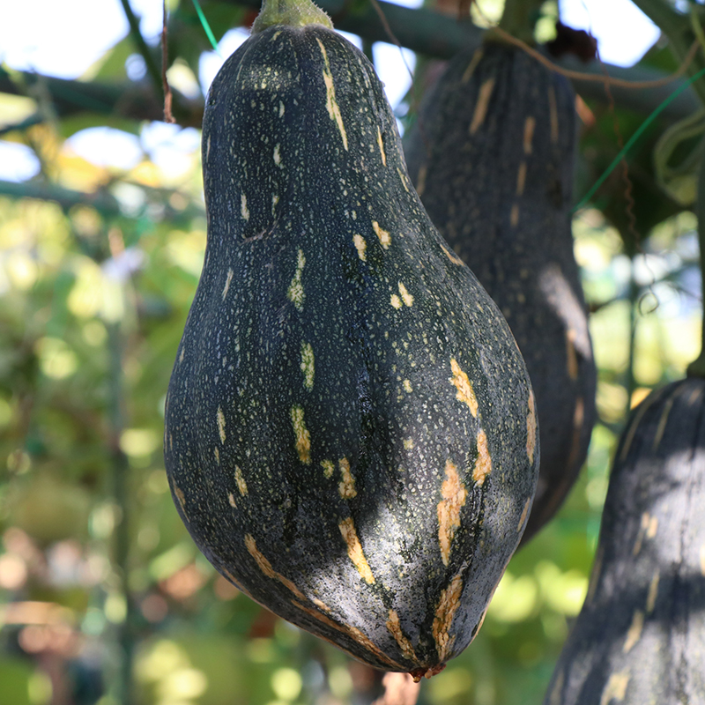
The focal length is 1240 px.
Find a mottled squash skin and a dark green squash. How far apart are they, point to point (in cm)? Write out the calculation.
Mottled squash skin: at (341, 374), depth ≈ 44.6 cm
Dark green squash: at (517, 229), depth ≈ 62.5 cm
Offset across the image ≈ 11.1 cm
Depth offset = 62.5 - 44.6 = 17.9 cm
Total distance = √(offset across the image² + depth offset²) = √(11.1² + 17.9²) = 21.1 cm
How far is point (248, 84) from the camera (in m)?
0.483
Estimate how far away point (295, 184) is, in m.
0.473
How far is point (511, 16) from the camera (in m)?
0.662
